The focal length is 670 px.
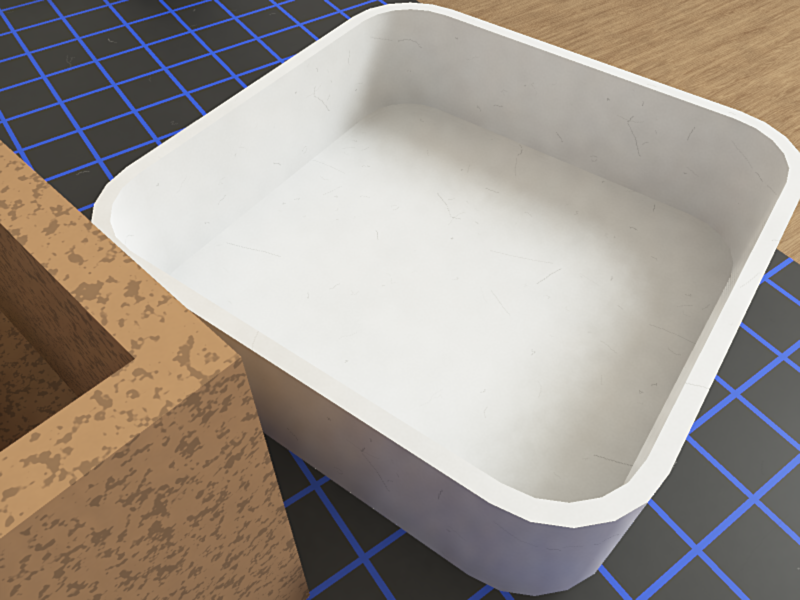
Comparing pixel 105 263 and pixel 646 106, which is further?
pixel 646 106

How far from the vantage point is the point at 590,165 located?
12.11 inches

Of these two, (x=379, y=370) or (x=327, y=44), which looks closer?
(x=379, y=370)

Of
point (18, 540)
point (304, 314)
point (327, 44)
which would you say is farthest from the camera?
point (327, 44)

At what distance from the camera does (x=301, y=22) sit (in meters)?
0.397

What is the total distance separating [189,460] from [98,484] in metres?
0.016

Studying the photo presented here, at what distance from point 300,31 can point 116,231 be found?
21.9 centimetres

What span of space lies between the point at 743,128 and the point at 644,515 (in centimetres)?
15.0

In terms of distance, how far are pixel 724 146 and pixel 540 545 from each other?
182 millimetres

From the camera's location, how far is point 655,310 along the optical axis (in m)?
0.259

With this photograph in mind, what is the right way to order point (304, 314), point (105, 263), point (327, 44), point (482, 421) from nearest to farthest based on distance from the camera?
1. point (105, 263)
2. point (482, 421)
3. point (304, 314)
4. point (327, 44)

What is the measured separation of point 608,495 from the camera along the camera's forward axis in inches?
6.27

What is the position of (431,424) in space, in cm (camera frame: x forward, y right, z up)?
(22.6, 1.1, -4.2)

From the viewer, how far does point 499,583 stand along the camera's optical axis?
0.628 feet

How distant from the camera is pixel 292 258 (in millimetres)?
273

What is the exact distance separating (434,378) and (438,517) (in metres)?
0.063

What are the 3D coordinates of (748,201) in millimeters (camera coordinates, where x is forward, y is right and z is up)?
(265, 137, 39)

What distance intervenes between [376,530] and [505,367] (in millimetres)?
73

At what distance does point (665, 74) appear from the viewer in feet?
5.139

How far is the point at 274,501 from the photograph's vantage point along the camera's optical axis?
0.456 feet

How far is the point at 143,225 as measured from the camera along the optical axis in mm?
241

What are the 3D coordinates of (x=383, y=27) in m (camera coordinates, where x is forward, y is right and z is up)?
(0.307, -0.008, 0.124)

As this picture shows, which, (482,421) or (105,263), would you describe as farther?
(482,421)
